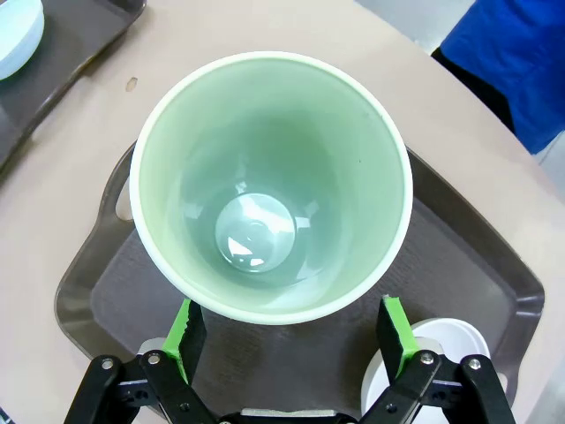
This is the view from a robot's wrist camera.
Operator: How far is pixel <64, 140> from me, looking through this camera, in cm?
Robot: It's 24.3 centimetres away.
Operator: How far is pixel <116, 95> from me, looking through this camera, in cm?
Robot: Approximately 25.6 centimetres.
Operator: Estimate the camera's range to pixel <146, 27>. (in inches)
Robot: I'd estimate 10.7 inches.
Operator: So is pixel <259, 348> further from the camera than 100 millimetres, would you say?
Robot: yes
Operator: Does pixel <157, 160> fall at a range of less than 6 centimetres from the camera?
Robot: no
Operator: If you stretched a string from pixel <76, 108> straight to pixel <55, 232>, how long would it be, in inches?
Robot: Somewhere around 4.7 inches.
